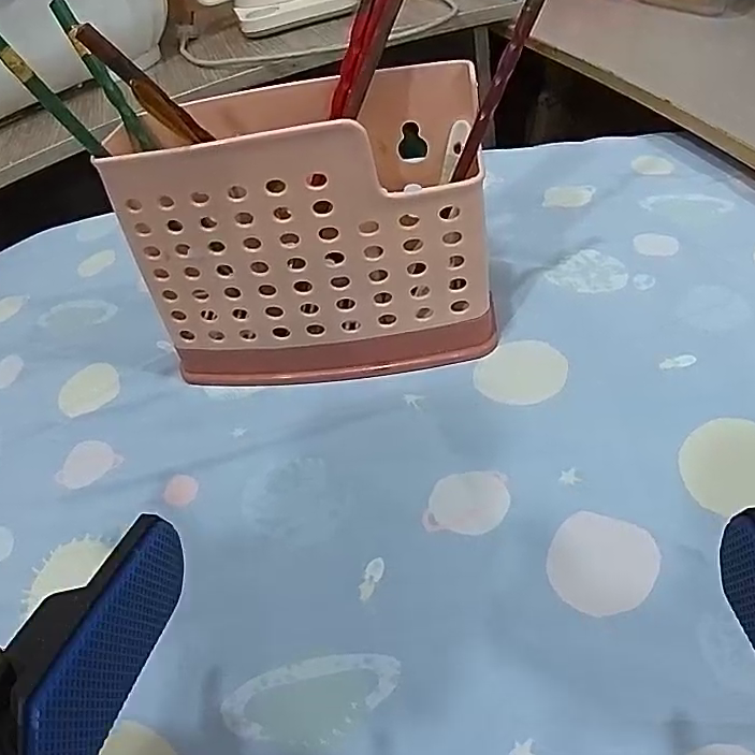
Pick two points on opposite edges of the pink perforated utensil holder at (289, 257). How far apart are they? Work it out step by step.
True size ≈ 16.0 cm
Edge pixels: (280, 85), (320, 380)
Size in pixels = √((320 − 280)² + (380 − 85)²) = 298 px
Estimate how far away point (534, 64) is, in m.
0.83
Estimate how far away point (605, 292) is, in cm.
39.2
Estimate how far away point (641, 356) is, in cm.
34.9
